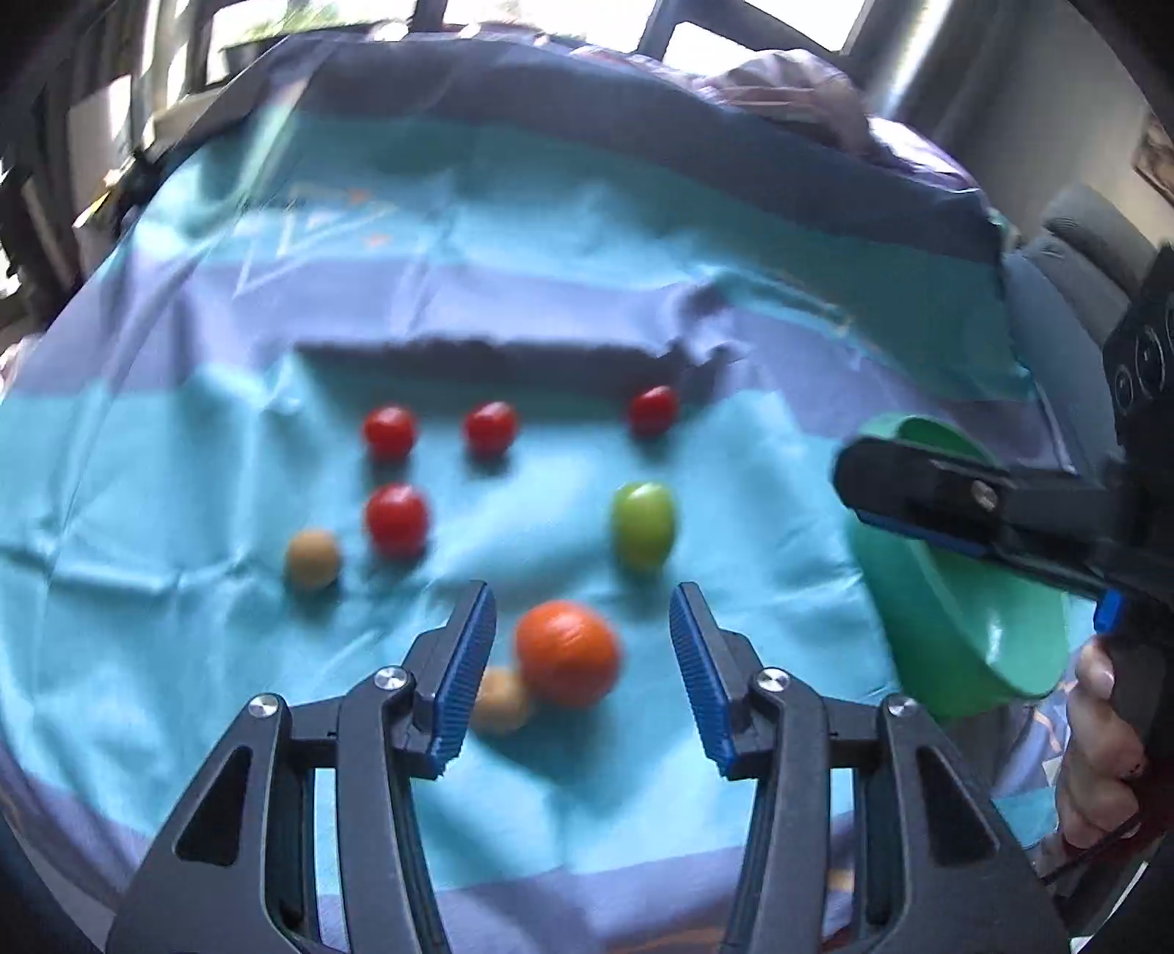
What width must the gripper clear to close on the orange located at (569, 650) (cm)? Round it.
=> 4
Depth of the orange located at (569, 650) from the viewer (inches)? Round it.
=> 6
